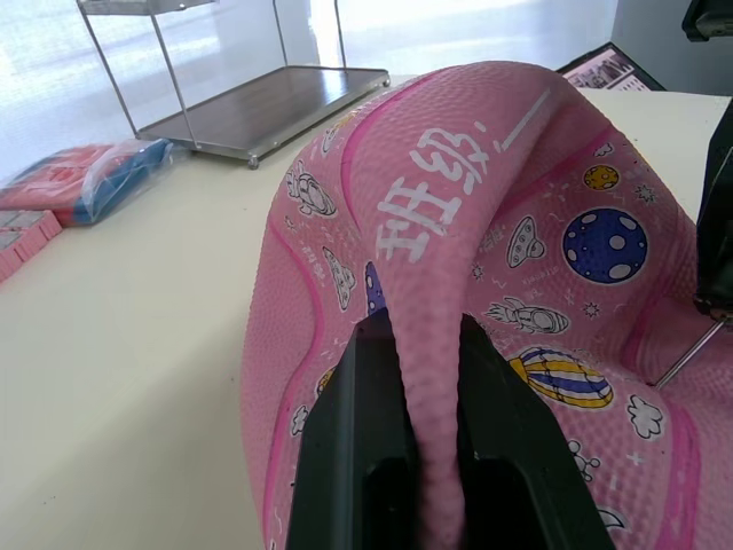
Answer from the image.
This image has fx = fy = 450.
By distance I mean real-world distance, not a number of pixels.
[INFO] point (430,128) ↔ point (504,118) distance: 2.2cm
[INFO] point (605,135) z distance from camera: 13.4cm
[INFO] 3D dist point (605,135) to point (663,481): 9.6cm
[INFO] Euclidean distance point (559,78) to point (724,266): 6.5cm
